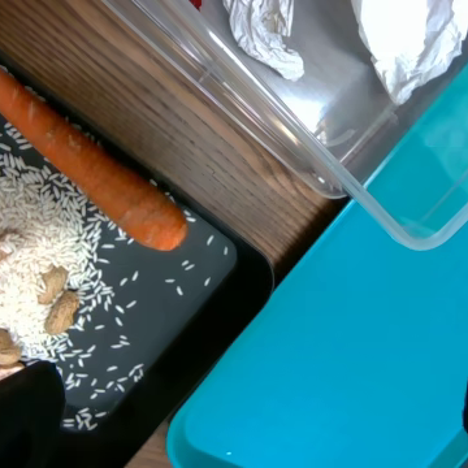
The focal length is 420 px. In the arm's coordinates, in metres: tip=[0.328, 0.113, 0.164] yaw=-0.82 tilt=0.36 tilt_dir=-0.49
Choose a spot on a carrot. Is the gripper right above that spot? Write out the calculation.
Carrot: pixel (126, 196)
Where the gripper would land: (172, 212)
Gap right in the picture ≈ -0.022 m
Gap up in the picture ≈ 0.010 m
Picture right, in the arm's axes = (cos(yaw), sin(yaw)) = (cos(-0.82), sin(-0.82)) = (0.682, -0.731)
Picture up, in the arm's axes = (-sin(yaw), cos(yaw)) = (0.731, 0.682)
Move = gap right · picture right + gap up · picture up = -0.022 · (0.682, -0.731) + 0.010 · (0.731, 0.682) = (-0.008, 0.023) m
Target = tip + move = (0.328, 0.113) + (-0.008, 0.023) = (0.320, 0.136) m
Distance to move = √((-0.008)² + 0.023²) = 0.024 m
Lined up (within 0.02 m)? 0.024 ≥ 0.02, so no
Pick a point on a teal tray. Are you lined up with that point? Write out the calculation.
Teal tray: pixel (332, 390)
Where the gripper would land: (172, 212)
Gap right in the picture ≈ 0.120 m
Gap up in the picture ≈ -0.168 m
Picture right, in the arm's axes = (cos(yaw), sin(yaw)) = (cos(-0.82), sin(-0.82)) = (0.682, -0.731)
Picture up, in the arm's axes = (-sin(yaw), cos(yaw)) = (0.731, 0.682)
Move = gap right · picture right + gap up · picture up = 0.120 · (0.682, -0.731) + (-0.168) · (0.731, 0.682) = (-0.041, -0.202) m
Target = tip + move = (0.328, 0.113) + (-0.041, -0.202) = (0.287, -0.089) m
Distance to move = √((-0.041)² + (-0.202)²) = 0.206 m
Lined up (within 0.02 m)? 0.206 ≥ 0.02, so no
